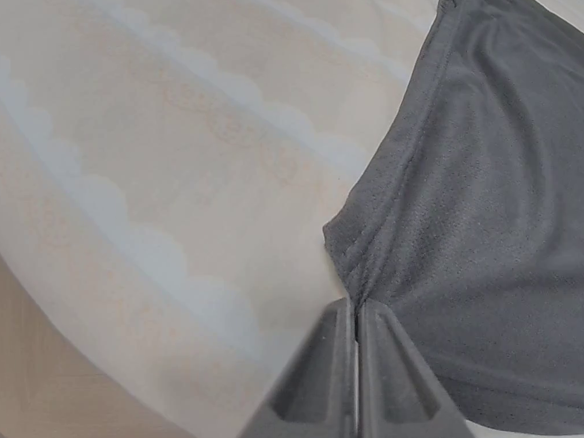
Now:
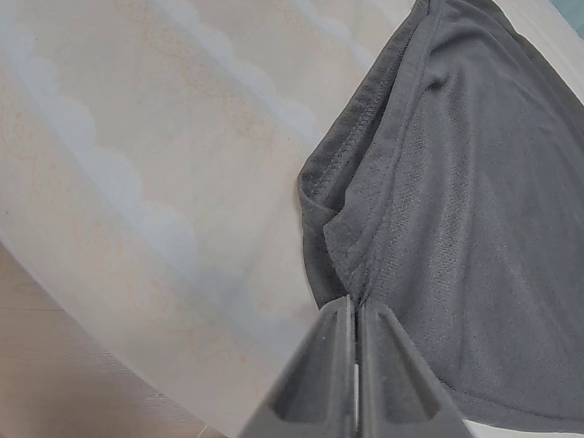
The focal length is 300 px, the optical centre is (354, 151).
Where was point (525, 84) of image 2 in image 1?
[569, 64]
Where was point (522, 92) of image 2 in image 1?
[569, 73]
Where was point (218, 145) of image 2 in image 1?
[261, 200]
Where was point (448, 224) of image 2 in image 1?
[530, 239]
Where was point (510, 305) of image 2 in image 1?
out of view
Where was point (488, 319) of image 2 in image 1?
out of view
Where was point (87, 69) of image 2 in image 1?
[110, 142]
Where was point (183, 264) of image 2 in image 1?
[244, 340]
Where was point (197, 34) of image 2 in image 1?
[219, 83]
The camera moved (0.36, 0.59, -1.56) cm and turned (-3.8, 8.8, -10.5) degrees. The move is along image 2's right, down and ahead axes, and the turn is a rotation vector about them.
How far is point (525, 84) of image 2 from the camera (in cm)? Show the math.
Match in image 1: (569, 64)
Lens distortion: too large to triangulate
Estimated depth ≈ 31.7 cm
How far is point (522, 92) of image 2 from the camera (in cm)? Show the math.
Match in image 1: (569, 73)
Lens distortion: too large to triangulate
Estimated depth ≈ 30.0 cm
